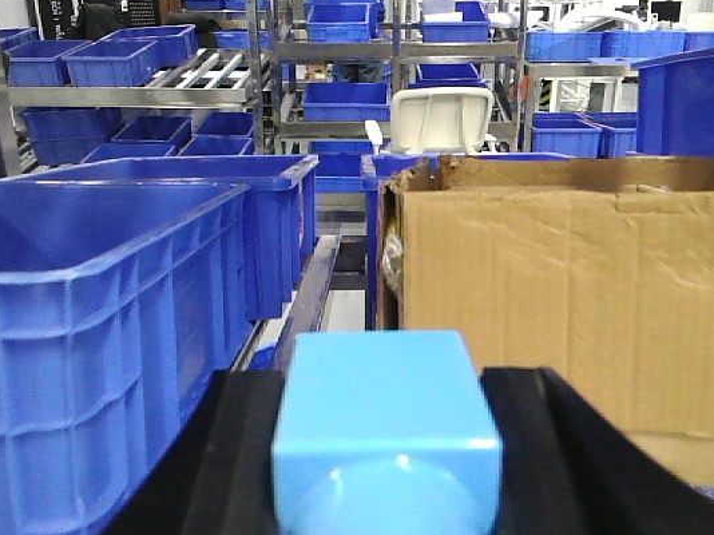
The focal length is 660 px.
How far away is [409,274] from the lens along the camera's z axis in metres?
0.43

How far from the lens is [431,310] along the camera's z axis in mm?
434

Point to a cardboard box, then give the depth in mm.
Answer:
(595, 301), 419 mm

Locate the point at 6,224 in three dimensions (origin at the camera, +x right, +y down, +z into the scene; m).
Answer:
(-0.381, -0.048, 0.737)

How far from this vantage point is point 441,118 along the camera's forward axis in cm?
257.4

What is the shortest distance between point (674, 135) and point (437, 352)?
3.368 feet

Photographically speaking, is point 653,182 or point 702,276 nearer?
point 702,276

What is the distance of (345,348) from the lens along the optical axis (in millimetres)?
112

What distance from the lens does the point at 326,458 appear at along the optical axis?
3.53 inches

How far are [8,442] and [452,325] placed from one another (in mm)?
257

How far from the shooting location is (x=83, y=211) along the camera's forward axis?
2.394 ft

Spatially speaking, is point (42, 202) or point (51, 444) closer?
point (51, 444)

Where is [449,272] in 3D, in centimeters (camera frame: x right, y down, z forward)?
(6.0, 0.3, 42.8)

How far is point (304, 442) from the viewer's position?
9.1 centimetres

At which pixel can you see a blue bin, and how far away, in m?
[86,325], 0.336 m

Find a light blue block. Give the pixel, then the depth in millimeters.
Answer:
[387, 425], 93 millimeters

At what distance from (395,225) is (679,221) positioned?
0.576 ft

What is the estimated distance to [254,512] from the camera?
82 mm

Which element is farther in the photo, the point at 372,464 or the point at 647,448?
the point at 647,448

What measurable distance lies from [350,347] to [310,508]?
3.2cm
